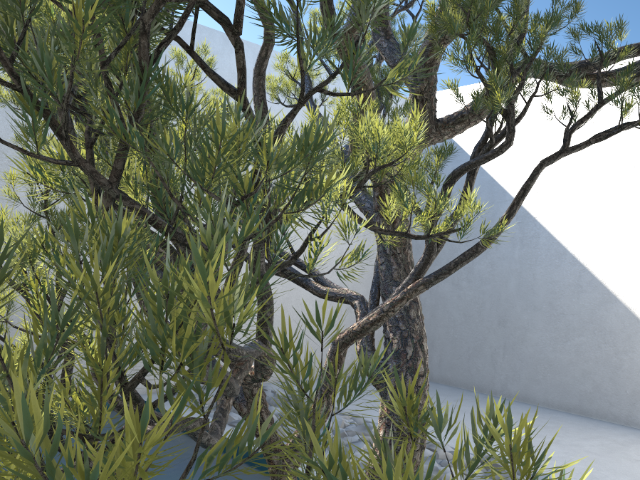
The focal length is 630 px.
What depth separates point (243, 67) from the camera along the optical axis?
52cm

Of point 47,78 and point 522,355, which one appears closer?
point 47,78

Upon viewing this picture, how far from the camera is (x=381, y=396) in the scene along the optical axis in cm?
196

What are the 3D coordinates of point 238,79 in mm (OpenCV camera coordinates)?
(-67, -132, 529)

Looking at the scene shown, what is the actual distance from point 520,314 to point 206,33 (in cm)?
335

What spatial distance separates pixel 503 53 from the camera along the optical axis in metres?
1.36

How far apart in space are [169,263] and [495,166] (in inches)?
218

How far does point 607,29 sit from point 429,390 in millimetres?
4352

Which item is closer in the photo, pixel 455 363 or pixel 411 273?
pixel 411 273

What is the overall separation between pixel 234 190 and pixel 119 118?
0.30ft

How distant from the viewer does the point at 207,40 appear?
16.0ft

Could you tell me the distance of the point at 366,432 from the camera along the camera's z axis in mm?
3718

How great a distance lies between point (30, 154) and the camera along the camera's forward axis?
1.44 feet

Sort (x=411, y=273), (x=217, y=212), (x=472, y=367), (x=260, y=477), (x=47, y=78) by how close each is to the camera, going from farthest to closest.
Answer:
(x=472, y=367), (x=260, y=477), (x=411, y=273), (x=47, y=78), (x=217, y=212)

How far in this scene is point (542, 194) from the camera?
515cm

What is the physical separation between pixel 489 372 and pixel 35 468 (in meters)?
5.51

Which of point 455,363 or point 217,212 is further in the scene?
point 455,363

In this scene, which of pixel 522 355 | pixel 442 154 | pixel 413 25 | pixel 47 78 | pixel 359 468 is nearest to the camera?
pixel 359 468

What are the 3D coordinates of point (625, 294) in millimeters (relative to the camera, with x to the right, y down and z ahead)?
(2246, 400, 4563)

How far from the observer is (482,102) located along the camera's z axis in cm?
147

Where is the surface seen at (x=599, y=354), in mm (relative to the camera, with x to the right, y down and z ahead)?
(2112, 862, 4663)

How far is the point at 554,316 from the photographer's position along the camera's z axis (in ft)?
16.3

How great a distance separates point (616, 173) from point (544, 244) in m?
0.77
